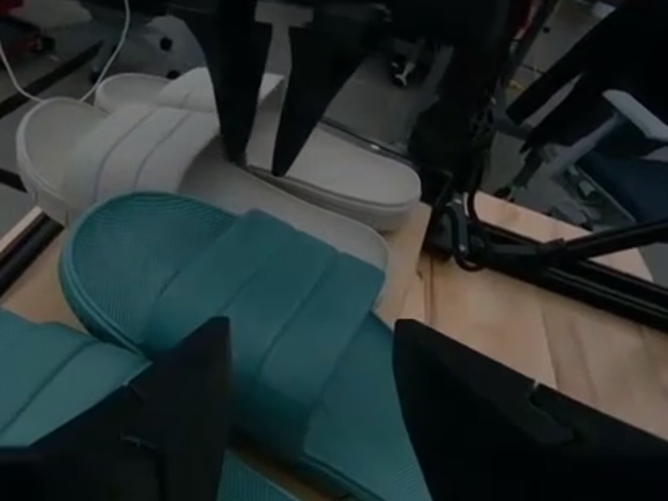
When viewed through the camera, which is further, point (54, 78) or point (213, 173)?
point (54, 78)

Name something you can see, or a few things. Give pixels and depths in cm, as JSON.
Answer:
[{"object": "inner teal slide", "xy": [247, 306], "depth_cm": 21.6}]

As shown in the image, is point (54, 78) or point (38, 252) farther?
point (54, 78)

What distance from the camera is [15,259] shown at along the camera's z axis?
0.44 metres

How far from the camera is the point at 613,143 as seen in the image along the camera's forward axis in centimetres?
210.6

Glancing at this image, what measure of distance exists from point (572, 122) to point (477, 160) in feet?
5.96

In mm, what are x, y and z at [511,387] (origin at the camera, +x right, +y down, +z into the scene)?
(24, 19, 76)

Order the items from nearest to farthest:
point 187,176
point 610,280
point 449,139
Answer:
1. point 187,176
2. point 449,139
3. point 610,280

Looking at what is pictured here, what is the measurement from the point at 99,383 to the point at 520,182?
262.9 cm

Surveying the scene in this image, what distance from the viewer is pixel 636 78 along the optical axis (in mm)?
2050

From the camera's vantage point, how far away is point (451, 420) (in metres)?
0.08

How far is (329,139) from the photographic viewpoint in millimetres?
434

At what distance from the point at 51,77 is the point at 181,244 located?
2.46m

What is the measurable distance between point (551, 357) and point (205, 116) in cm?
47.3

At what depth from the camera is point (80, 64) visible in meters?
2.40

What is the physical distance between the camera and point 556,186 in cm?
235.3

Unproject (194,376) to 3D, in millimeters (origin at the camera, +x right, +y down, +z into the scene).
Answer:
(-21, 19, 76)

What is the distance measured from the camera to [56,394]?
0.608ft
